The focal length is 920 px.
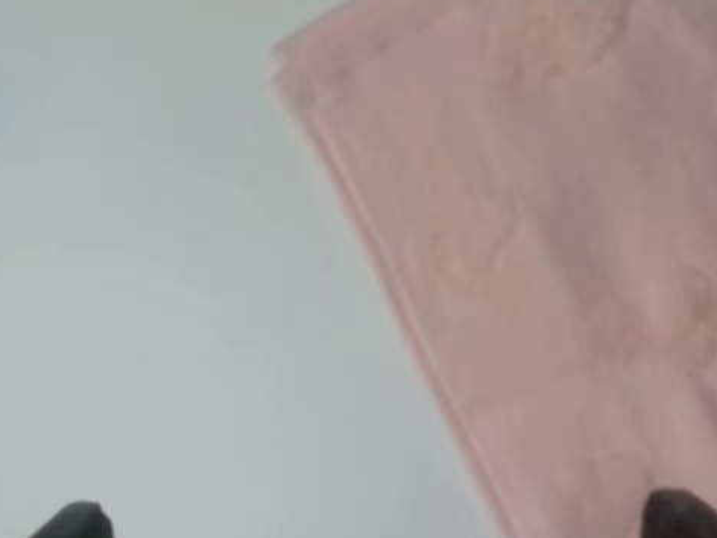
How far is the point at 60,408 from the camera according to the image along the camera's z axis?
12.29 inches

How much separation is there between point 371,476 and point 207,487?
0.185ft

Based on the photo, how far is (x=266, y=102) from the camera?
28.3 cm

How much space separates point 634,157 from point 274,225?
0.107 meters

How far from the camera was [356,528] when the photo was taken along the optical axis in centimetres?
29.3

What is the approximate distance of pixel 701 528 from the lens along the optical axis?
0.316 ft

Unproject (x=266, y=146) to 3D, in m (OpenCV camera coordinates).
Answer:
(-0.028, -0.038, 0.285)

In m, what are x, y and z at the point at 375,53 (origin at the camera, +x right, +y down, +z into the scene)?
(0.005, -0.063, 0.274)

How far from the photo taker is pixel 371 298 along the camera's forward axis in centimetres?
28.4

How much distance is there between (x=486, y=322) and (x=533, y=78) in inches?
2.82

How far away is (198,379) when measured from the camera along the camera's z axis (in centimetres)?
30.0

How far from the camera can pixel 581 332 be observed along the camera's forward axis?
10.66 inches

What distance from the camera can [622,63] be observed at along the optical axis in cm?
26.0

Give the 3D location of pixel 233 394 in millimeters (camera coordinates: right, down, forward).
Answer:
(-41, 41, 298)

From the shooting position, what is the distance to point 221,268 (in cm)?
29.3

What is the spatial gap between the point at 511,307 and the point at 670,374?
48 millimetres

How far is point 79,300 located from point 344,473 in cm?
10.5

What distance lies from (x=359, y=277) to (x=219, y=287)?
4.6 centimetres
